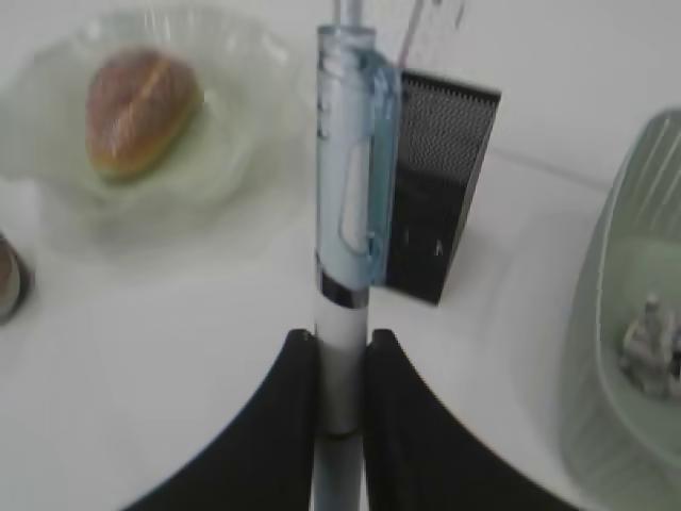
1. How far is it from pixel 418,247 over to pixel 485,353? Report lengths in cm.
7.9
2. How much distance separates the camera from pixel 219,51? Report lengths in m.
0.448
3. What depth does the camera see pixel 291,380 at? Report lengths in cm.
9.2
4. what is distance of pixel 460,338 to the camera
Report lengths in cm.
32.2
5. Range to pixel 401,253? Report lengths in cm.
30.9
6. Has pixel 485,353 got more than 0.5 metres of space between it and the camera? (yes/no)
No.
